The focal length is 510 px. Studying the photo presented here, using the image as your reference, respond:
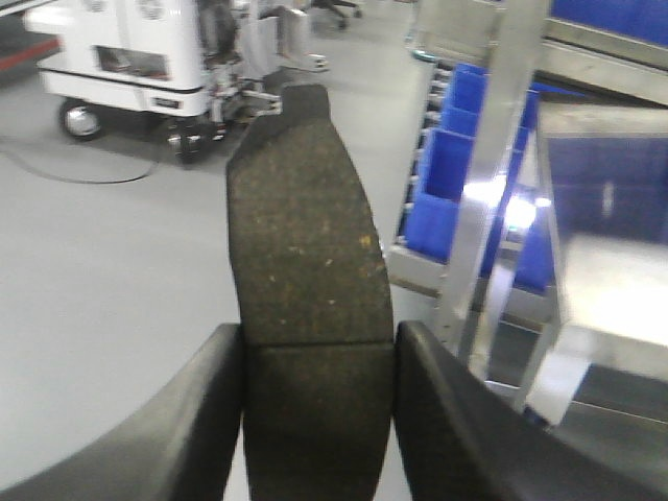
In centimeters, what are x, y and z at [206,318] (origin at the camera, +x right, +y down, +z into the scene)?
(-32.8, 25.9, 147.3)

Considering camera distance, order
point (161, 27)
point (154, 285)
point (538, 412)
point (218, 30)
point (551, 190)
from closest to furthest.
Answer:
point (538, 412), point (551, 190), point (154, 285), point (161, 27), point (218, 30)

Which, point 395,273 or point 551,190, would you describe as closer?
point 551,190

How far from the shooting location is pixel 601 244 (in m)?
0.497

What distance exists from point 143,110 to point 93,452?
7.145ft

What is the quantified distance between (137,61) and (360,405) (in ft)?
6.879

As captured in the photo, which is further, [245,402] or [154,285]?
[154,285]

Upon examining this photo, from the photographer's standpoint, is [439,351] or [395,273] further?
[395,273]

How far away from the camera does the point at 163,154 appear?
2239 millimetres

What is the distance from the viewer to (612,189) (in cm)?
58.4

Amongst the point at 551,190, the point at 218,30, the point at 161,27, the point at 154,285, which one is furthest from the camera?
the point at 218,30

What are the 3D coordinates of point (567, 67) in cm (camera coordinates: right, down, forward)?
(37.9, -24.8, 79.9)

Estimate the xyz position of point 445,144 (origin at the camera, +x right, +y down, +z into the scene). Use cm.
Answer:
(32.2, -21.7, 133.7)

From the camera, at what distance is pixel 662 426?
125.8cm

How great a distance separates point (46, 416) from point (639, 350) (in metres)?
1.250

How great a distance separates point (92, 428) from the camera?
119.1 centimetres

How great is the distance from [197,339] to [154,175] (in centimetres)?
93.0

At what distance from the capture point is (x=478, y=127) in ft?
2.882

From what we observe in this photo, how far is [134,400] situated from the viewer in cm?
125.3

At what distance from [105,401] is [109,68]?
134.5 centimetres

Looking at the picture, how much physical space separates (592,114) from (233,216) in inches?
30.67

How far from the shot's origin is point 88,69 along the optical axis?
6.731 feet

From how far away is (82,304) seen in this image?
4.975ft
